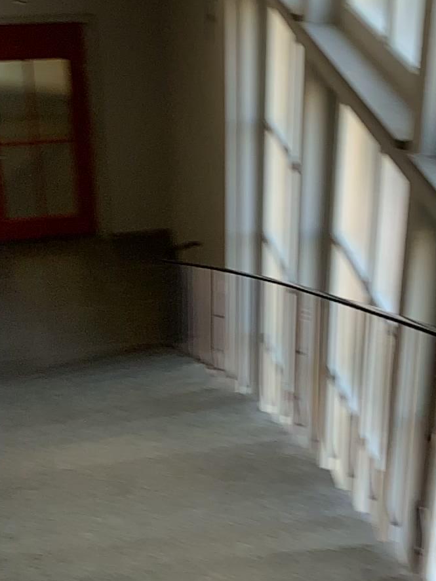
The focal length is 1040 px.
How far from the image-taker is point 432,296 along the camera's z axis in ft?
12.5

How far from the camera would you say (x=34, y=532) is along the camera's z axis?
387 centimetres

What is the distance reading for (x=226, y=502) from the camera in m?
4.20

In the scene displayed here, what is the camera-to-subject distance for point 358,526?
3.88 m

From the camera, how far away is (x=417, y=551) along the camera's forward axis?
3592 mm

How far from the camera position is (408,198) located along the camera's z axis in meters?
3.98

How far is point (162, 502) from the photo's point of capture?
13.8 ft
